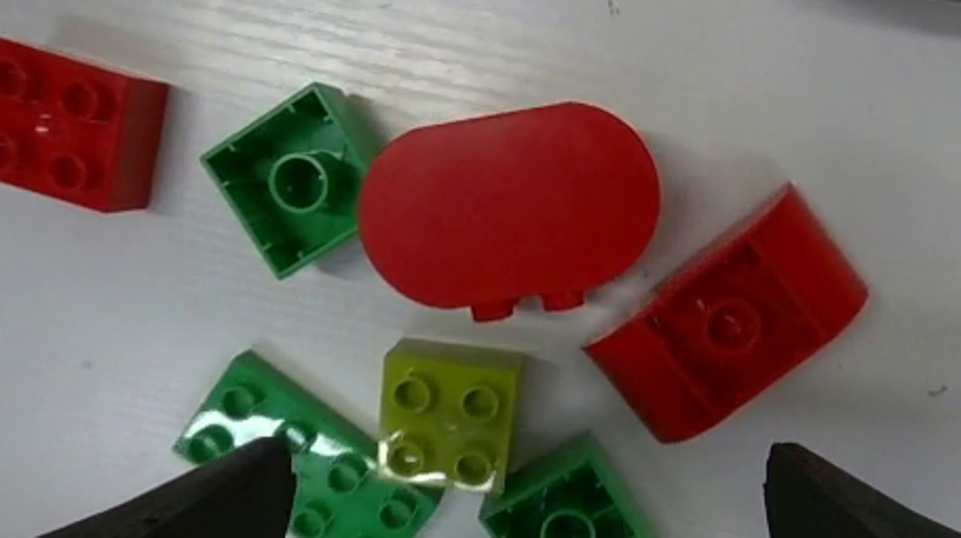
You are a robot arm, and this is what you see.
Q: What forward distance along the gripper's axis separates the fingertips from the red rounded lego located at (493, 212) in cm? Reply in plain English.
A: Along the gripper's pointing direction, the red rounded lego located at (493, 212) lies ahead of the fingertips by 5.1 centimeters.
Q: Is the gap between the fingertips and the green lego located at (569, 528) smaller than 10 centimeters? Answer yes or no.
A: yes
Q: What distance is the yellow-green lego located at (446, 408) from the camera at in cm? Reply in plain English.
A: From where the picture was taken, the yellow-green lego located at (446, 408) is about 19.5 centimeters away.
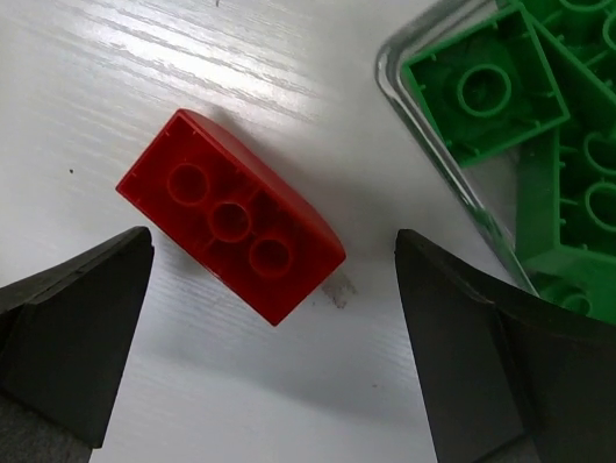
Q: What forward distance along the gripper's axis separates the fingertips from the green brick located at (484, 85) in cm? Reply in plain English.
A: Along the gripper's pointing direction, the green brick located at (484, 85) lies ahead of the fingertips by 1.2 centimeters.
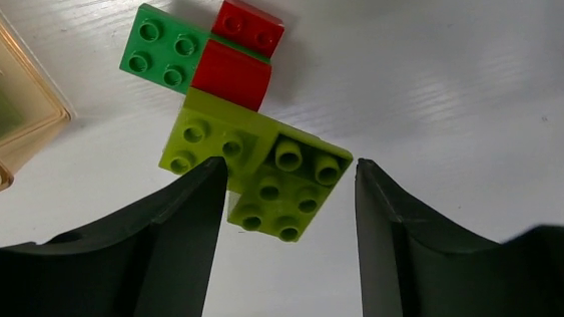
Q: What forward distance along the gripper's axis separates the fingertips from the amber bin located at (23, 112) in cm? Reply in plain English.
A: Along the gripper's pointing direction, the amber bin lies ahead of the fingertips by 5.1 centimeters.
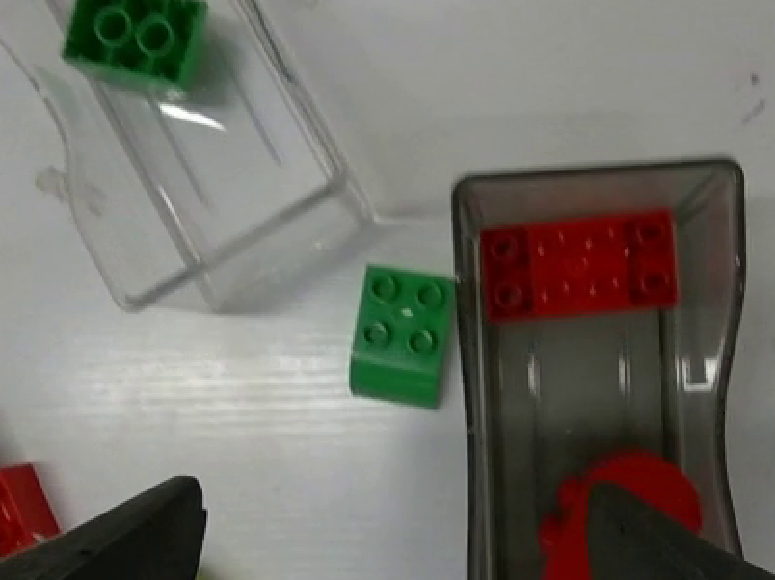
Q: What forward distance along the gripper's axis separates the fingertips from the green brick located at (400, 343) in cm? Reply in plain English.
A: Along the gripper's pointing direction, the green brick located at (400, 343) lies ahead of the fingertips by 10.3 centimeters.
